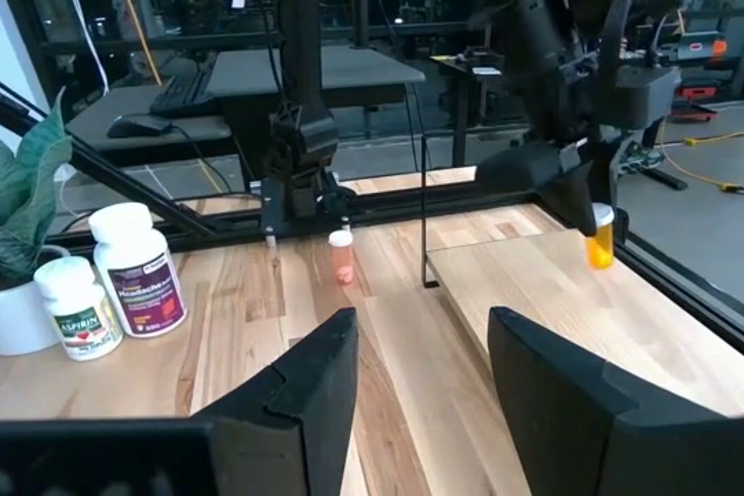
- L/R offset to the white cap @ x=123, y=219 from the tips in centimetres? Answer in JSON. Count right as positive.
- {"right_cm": -25.8}
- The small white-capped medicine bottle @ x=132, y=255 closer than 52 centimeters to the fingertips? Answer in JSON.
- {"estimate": true}
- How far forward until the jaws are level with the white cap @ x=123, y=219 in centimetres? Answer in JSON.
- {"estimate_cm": 30.1}
